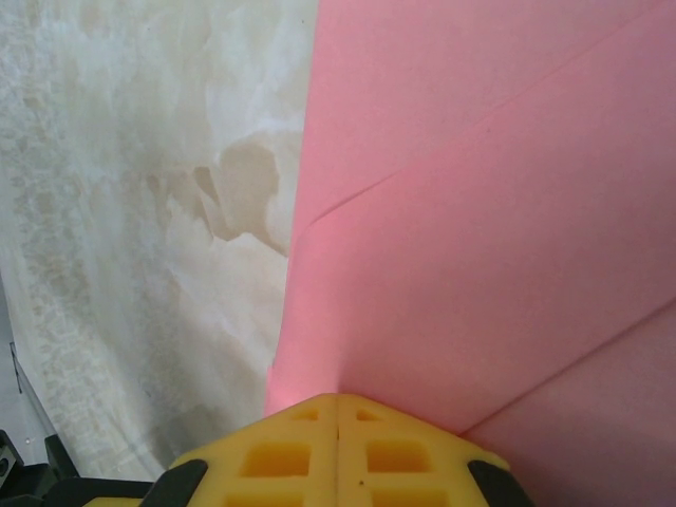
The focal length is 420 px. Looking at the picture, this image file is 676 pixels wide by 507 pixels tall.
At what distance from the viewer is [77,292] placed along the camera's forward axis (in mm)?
240

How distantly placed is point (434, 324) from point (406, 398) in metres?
0.017

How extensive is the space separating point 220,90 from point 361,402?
8.3 centimetres

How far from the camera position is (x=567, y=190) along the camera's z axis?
2.16 inches

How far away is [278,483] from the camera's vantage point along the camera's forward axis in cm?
5.8

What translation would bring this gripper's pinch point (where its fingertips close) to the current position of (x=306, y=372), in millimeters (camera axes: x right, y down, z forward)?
(-8, -9, 4)

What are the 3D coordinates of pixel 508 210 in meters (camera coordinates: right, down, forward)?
(0.025, -0.007, 0.061)

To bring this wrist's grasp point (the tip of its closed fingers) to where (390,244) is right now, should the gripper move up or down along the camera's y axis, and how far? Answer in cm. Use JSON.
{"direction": "up", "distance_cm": 3.8}

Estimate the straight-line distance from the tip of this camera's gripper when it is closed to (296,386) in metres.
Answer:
0.014

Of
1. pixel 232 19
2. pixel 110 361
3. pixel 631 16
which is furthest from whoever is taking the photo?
pixel 110 361

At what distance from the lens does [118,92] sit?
0.148 m

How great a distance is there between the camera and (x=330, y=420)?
0.251 feet

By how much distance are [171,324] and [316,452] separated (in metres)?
0.105

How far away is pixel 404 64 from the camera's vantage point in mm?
68

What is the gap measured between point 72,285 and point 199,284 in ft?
0.533

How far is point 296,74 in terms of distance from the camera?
8.5cm

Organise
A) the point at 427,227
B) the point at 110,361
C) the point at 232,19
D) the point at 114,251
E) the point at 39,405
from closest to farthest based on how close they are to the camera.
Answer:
1. the point at 427,227
2. the point at 232,19
3. the point at 114,251
4. the point at 110,361
5. the point at 39,405

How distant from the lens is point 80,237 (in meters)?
0.216

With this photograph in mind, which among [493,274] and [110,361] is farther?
[110,361]

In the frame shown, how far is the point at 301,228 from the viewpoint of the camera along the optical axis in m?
0.093

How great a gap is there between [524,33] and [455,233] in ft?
0.096

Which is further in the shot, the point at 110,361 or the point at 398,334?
the point at 110,361

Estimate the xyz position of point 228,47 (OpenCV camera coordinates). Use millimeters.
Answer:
(-26, -51, 99)

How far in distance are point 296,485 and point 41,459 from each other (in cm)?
56.5

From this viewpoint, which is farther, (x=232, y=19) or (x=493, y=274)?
(x=232, y=19)

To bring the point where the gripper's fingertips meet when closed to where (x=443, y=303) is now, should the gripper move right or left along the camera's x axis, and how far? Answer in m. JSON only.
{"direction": "right", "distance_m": 0.017}

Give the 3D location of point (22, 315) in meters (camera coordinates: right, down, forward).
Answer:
(-0.306, 0.056, 0.399)
